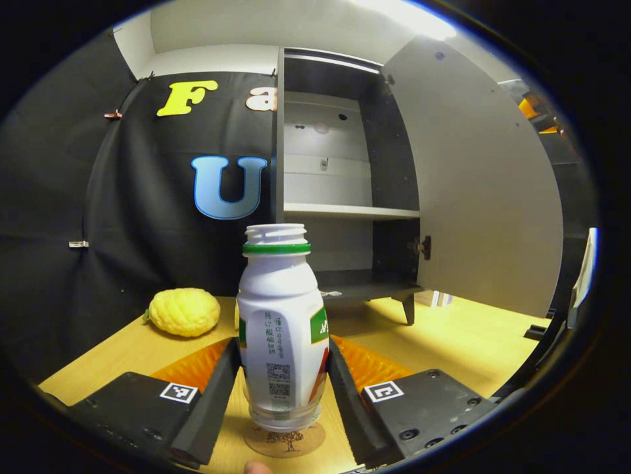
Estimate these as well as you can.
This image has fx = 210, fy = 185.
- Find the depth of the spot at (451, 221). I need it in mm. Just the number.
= 397
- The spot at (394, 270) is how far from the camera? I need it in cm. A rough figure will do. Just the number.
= 61
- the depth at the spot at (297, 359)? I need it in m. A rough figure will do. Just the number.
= 0.09
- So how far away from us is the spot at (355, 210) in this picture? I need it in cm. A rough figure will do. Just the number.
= 43
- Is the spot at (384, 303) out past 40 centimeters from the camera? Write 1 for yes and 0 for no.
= 1
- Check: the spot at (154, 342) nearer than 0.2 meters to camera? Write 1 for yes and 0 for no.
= 0
